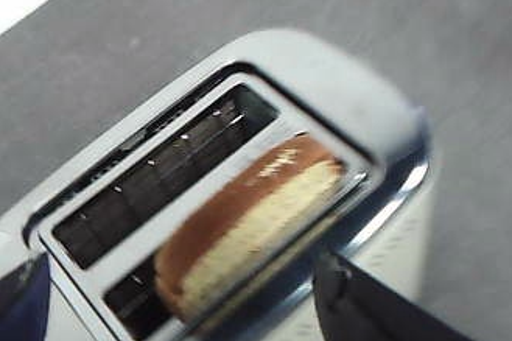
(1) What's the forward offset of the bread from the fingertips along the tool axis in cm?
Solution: 16.6
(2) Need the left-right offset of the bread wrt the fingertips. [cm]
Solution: right: 2.6
